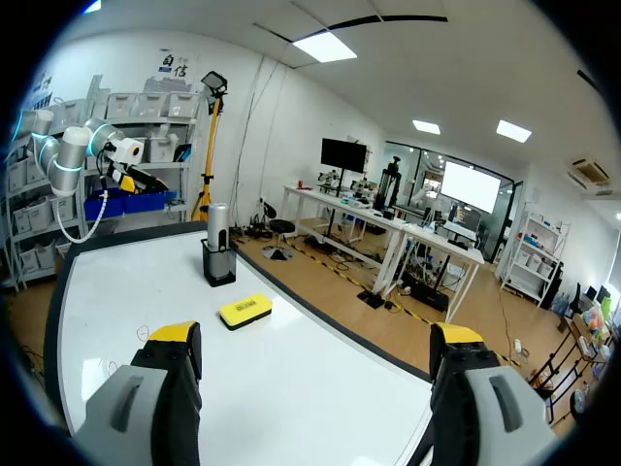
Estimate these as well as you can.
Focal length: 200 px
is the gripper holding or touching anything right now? No, the gripper is open and empty.
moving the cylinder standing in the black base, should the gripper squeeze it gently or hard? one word Gently
What's the camera's distance to point (374,259)? No need to be exact. Tell me briefly. It's 9 feet away.
Find the depth of point (180,186). No need to be exact. Tell me briefly. Looks like 6 feet.
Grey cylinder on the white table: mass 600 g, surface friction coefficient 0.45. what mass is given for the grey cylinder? 600 g
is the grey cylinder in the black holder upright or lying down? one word Upright
